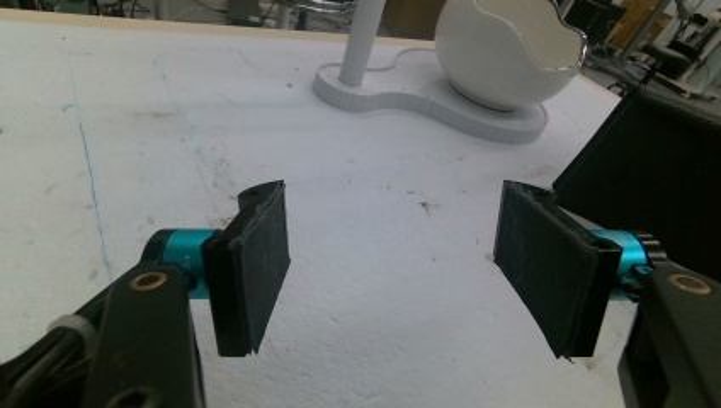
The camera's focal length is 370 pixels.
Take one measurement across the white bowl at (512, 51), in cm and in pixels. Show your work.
True span ≈ 13.3 cm
Edges: (437, 55), (584, 55)
Span in the image = 584 − 437 = 147 px
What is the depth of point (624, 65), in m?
3.655
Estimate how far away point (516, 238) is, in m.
0.098
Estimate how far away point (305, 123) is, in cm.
27.0
